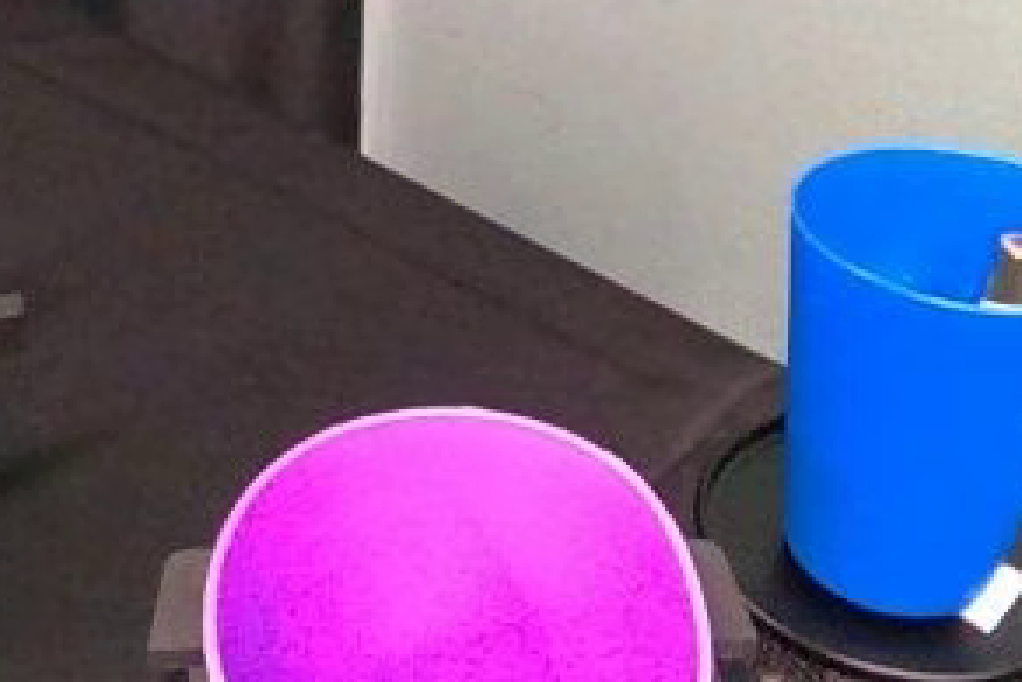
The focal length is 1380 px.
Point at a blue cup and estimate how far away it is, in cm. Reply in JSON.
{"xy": [929, 396], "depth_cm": 24.8}
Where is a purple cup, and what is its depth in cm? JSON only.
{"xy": [456, 620], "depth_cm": 17.1}
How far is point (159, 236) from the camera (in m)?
0.619
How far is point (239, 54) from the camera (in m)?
1.027
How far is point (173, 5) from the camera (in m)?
0.995
